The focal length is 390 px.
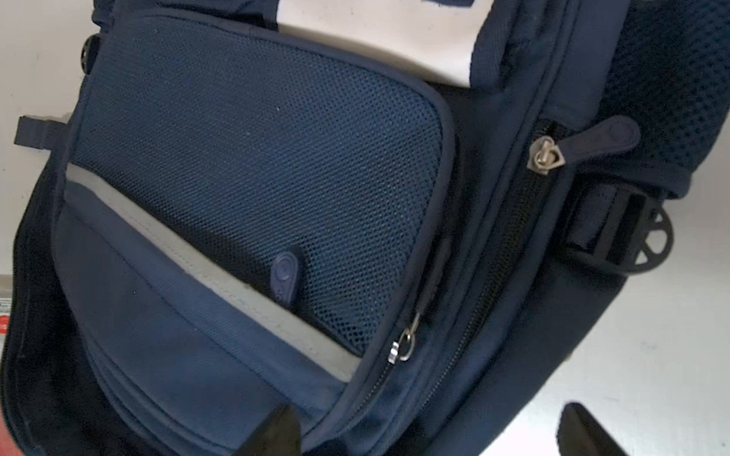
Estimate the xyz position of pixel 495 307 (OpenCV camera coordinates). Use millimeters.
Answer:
(51, 29, 146)

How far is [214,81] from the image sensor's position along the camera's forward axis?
0.20 m

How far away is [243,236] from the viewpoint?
179 millimetres

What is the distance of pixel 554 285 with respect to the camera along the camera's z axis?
142mm

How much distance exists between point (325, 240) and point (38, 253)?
8.37 inches

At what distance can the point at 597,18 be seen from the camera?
5.17 inches

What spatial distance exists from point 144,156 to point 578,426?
226 mm

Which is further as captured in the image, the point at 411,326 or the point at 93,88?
the point at 93,88

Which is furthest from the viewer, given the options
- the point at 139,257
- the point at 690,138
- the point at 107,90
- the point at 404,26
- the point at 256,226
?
the point at 107,90

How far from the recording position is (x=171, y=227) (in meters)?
0.20

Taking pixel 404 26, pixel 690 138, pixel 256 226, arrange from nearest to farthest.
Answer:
1. pixel 690 138
2. pixel 404 26
3. pixel 256 226

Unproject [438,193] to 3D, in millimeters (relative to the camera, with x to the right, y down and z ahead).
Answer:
(27, -12, 138)

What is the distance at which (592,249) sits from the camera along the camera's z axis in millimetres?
133

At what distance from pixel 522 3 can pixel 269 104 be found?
0.11 meters

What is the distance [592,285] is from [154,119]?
0.734ft

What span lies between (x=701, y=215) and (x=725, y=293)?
33 mm

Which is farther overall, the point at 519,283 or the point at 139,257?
the point at 139,257

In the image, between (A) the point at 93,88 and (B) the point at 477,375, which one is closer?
(B) the point at 477,375

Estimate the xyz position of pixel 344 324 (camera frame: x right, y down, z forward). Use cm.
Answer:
(-0.6, 3.3, 15.0)

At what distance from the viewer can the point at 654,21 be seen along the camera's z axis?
130 mm

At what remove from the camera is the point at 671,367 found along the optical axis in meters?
0.16

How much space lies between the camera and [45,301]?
0.27m

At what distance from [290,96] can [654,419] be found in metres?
0.21
